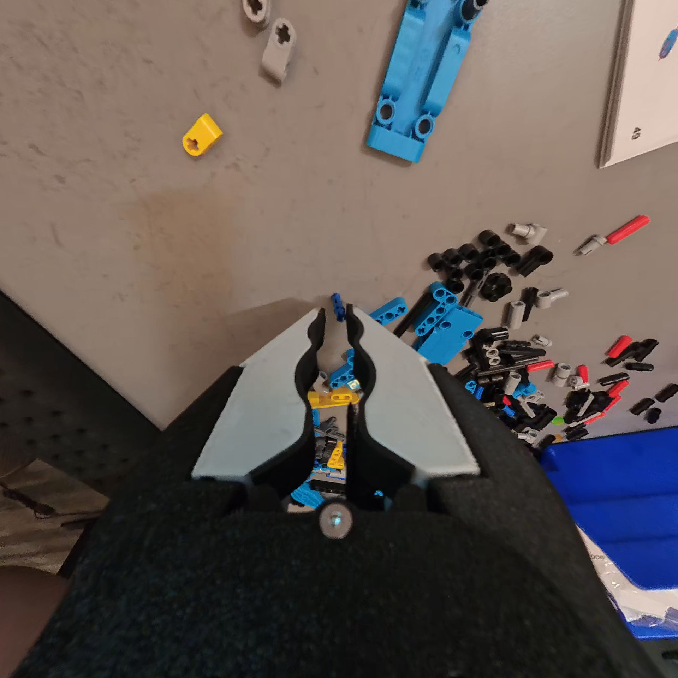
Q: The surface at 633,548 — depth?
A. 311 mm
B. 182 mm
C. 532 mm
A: B. 182 mm
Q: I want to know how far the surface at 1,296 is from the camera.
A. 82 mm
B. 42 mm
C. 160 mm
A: C. 160 mm
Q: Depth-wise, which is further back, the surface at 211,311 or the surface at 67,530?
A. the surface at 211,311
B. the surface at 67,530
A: B. the surface at 67,530
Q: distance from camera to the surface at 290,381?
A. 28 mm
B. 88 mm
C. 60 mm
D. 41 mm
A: B. 88 mm
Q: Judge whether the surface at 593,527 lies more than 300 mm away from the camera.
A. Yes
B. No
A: B. No
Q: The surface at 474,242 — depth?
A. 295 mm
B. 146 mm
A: B. 146 mm
